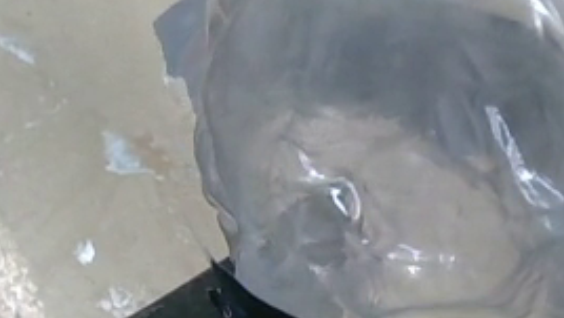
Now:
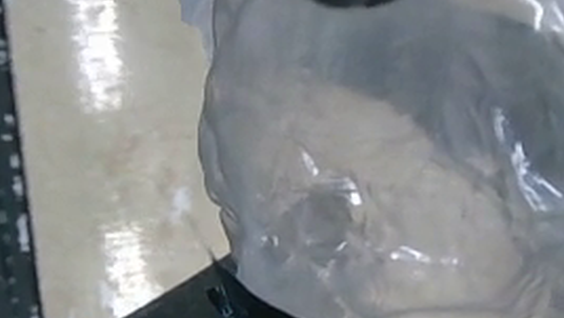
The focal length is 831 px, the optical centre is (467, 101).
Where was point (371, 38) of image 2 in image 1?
moved
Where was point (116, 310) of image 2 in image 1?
out of view
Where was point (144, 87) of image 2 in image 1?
out of view
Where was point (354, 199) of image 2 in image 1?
moved
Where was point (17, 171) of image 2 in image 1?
out of view
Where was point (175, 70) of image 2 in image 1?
out of view
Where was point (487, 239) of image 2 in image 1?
moved
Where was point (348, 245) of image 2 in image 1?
moved
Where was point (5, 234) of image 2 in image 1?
out of view
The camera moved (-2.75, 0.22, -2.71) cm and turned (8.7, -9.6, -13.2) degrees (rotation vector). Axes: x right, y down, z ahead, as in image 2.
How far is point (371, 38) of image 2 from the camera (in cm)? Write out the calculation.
Same point in image 1: it moved, so can't triangulate
Estimated depth ≈ 7.2 cm
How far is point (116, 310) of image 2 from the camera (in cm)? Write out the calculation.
Same point in image 1: out of view, so can't triangulate
Estimated depth ≈ 41.1 cm
